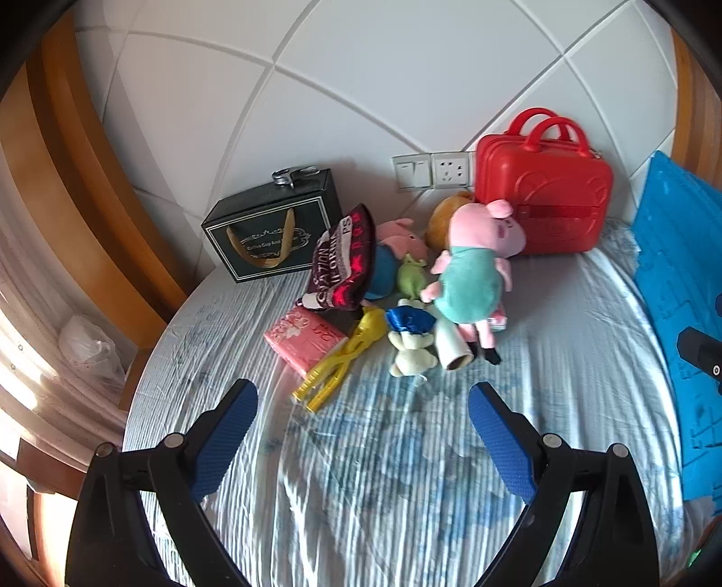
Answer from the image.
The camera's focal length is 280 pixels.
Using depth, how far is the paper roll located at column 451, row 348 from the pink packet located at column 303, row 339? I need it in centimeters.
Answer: Roughly 21.7 centimeters in a straight line.
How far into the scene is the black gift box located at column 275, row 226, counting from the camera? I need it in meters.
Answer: About 0.496 meters.
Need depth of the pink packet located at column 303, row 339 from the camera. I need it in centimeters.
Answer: Its depth is about 40.8 centimeters.
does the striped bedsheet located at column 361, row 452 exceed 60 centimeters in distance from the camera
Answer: Nope.
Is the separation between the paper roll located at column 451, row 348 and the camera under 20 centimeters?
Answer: Nope.
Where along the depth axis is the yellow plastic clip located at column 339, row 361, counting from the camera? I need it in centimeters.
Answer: 40.1 centimeters or so.
